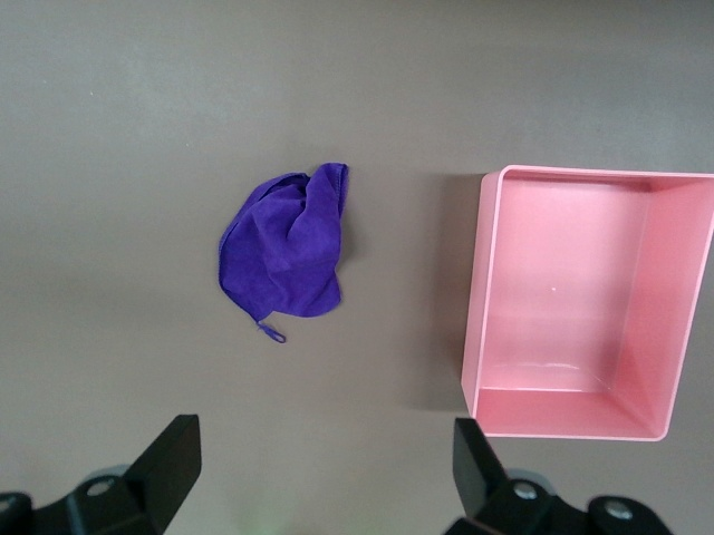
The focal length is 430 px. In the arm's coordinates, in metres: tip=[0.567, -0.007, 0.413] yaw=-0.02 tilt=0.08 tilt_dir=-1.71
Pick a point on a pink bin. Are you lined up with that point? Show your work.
Pink bin: at (480, 336)
Going straight down, the gripper lands at: (351, 251)
Error right in the picture ≈ 0.150 m
Error up in the picture ≈ -0.086 m
Picture right, in the arm's axes = (cos(yaw), sin(yaw)) = (cos(-0.02), sin(-0.02)) = (1.000, -0.020)
Picture up, in the arm's axes = (-sin(yaw), cos(yaw)) = (0.020, 1.000)
Move = error right × picture right + error up × picture up = 0.150 × (1.000, -0.020) + (-0.086) × (0.020, 1.000) = (0.148, -0.089) m
New position = tip + move = (0.567, -0.007) + (0.148, -0.089) = (0.715, -0.096) m
Length of the move = √(0.148² + (-0.089)²) = 0.173 m
Lined up (within 0.02 m)? 0.173 ≥ 0.02, so no
